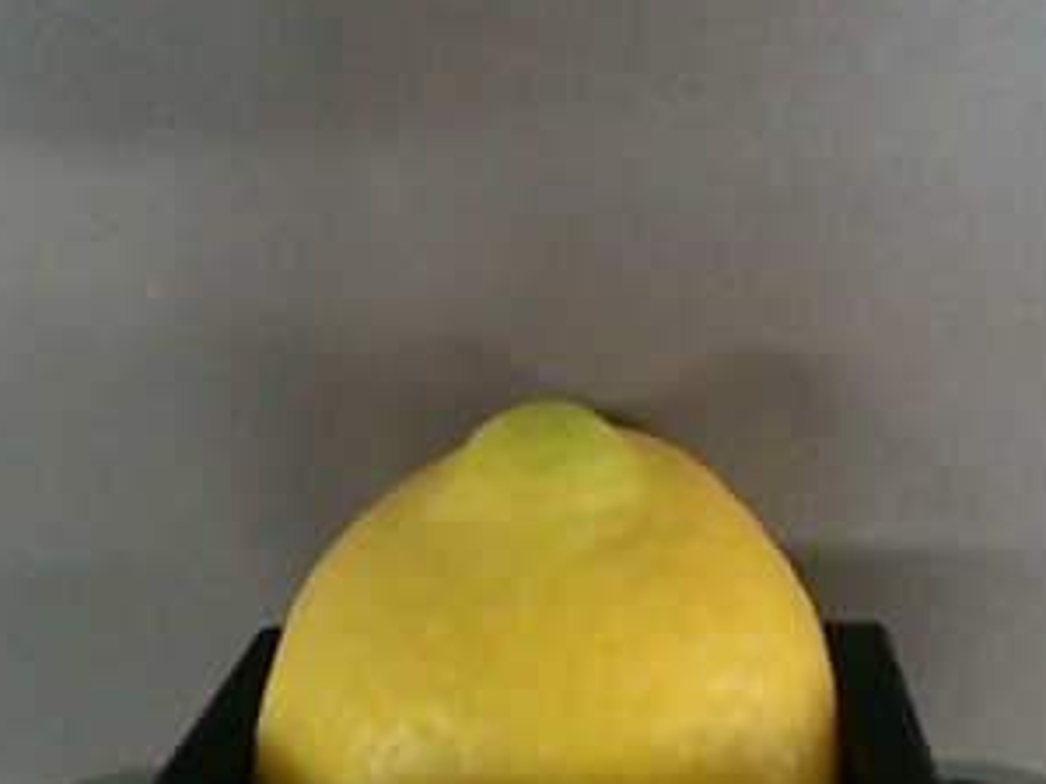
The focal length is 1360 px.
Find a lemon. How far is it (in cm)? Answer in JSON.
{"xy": [547, 743], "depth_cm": 11.0}
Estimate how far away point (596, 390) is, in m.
0.159
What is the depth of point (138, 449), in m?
0.162
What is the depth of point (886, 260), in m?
0.155
